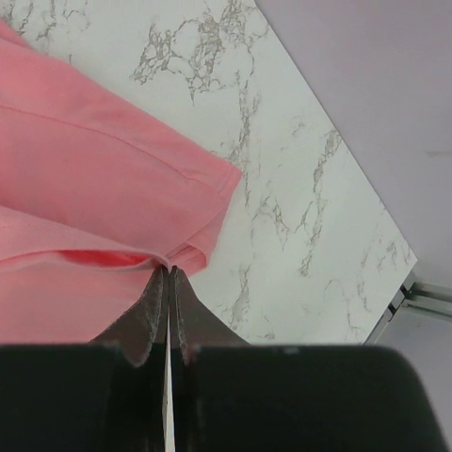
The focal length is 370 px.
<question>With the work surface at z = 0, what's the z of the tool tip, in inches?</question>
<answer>5.6 in.</answer>
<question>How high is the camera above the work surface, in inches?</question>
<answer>10.9 in.</answer>
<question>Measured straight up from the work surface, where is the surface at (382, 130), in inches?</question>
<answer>1.7 in.</answer>
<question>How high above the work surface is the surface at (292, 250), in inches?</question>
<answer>0.0 in.</answer>
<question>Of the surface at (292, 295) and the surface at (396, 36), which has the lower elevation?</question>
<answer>The surface at (292, 295).</answer>
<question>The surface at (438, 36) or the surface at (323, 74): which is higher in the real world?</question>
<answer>The surface at (438, 36).</answer>
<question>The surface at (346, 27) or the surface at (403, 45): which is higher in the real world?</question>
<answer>The surface at (403, 45).</answer>
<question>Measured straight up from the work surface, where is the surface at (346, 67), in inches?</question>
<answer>1.8 in.</answer>
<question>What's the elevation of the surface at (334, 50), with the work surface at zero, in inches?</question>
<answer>1.7 in.</answer>
